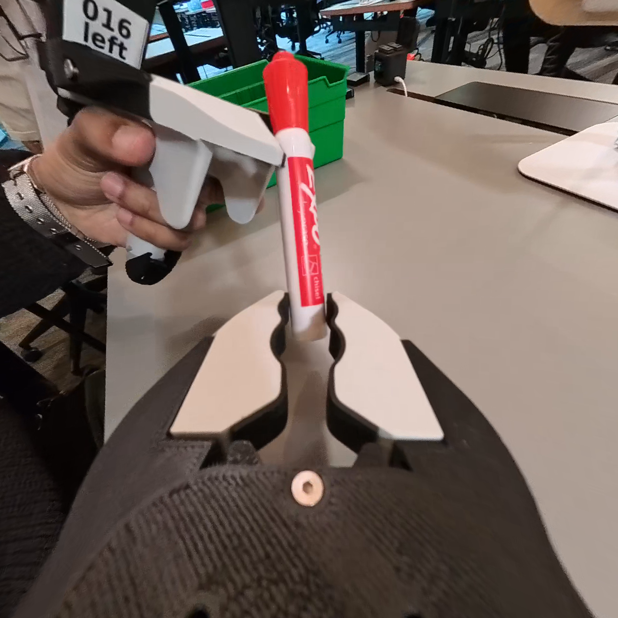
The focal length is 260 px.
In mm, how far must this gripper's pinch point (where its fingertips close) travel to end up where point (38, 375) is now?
429

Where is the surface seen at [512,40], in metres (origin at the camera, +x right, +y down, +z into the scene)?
(1.260, -1.665, 1.607)

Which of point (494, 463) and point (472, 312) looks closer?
point (494, 463)

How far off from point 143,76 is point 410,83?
0.65m

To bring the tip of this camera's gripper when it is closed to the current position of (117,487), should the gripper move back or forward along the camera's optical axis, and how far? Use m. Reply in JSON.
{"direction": "back", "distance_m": 0.093}

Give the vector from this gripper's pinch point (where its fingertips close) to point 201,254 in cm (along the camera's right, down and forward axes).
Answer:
(-12.7, -5.7, 16.0)

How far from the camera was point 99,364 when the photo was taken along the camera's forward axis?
43.25 inches

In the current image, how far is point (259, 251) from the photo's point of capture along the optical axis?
0.29 metres

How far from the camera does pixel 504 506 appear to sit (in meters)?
0.05

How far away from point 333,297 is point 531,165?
33.9cm

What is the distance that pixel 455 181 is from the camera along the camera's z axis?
30.9 centimetres

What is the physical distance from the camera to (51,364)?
44.91 inches

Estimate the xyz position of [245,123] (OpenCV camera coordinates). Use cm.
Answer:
(-2.5, -7.5, 10.4)

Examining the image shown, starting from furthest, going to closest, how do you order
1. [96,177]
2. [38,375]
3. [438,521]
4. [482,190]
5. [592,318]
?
[38,375], [482,190], [592,318], [96,177], [438,521]

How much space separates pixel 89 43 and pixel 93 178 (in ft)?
0.25

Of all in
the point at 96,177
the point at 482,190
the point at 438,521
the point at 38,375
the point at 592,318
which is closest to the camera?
the point at 438,521

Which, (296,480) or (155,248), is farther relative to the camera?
(155,248)

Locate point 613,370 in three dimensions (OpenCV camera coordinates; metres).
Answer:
(0.187, 0.038, 0.160)

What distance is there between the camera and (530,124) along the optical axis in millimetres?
371

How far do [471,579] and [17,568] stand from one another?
0.787 ft

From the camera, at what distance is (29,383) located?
32.2cm

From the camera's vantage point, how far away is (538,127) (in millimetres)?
365

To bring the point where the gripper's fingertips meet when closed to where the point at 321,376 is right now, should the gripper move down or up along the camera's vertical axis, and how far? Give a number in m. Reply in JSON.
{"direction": "down", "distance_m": 0.056}

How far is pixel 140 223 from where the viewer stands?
16.3 centimetres

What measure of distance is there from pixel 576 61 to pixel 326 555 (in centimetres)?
390.5

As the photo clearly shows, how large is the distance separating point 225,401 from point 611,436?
20.5 cm

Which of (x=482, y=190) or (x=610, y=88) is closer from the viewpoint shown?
(x=482, y=190)
